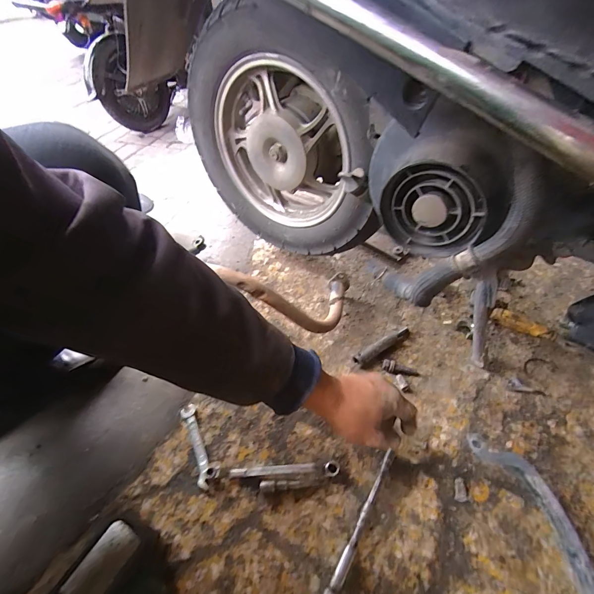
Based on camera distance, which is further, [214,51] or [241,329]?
[214,51]

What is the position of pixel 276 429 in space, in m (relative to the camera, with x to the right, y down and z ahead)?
(-0.029, 0.187, 0.463)

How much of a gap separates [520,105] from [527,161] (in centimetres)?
8.2

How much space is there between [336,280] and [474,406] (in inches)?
11.47

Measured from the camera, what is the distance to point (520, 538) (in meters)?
0.37

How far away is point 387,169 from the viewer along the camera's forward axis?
0.33 metres

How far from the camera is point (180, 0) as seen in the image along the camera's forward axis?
0.54 meters

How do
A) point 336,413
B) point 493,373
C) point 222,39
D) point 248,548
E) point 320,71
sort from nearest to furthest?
point 336,413
point 248,548
point 320,71
point 222,39
point 493,373

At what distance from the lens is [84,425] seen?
1.556 feet

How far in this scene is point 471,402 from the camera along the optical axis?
19.02 inches

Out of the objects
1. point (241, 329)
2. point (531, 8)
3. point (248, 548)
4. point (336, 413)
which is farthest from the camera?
point (248, 548)

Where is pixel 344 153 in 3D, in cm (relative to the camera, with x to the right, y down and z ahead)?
(7.1, -21.1, 48.4)

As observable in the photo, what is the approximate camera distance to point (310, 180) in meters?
0.55

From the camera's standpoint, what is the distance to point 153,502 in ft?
1.32

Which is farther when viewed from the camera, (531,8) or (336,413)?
(336,413)

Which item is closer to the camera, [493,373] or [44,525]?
[44,525]

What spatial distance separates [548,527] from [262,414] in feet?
1.20

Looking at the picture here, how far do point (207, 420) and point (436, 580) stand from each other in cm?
32.8

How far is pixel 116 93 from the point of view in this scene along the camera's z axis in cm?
157.3

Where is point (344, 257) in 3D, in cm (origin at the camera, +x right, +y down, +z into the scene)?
(10.4, -8.6, 71.6)

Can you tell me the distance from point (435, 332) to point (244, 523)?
16.20 inches

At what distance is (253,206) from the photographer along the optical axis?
65.9 centimetres

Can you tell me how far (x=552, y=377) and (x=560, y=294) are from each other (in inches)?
8.41
